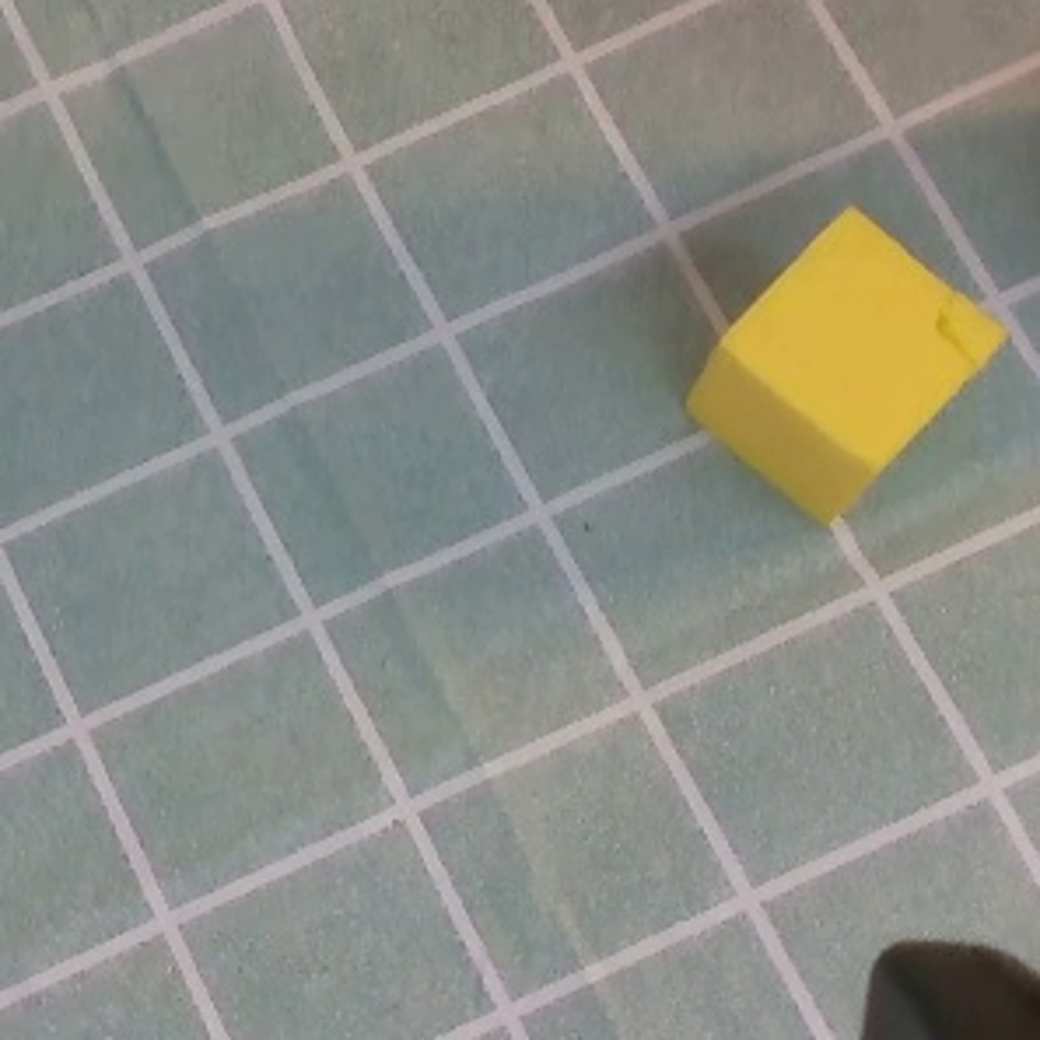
1. The yellow block less wide than 10 centimeters? (yes/no)
Yes.
